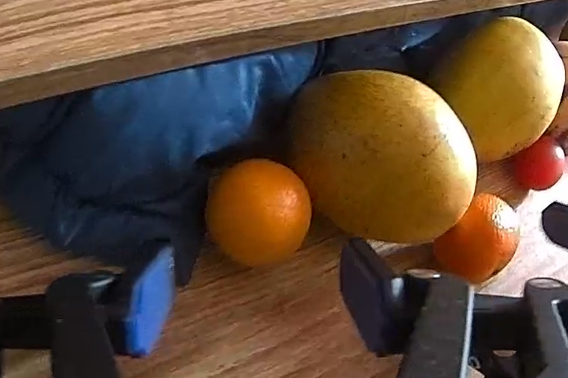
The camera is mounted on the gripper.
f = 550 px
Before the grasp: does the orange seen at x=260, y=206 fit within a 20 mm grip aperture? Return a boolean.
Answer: False
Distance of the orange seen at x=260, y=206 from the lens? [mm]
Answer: 159 mm.
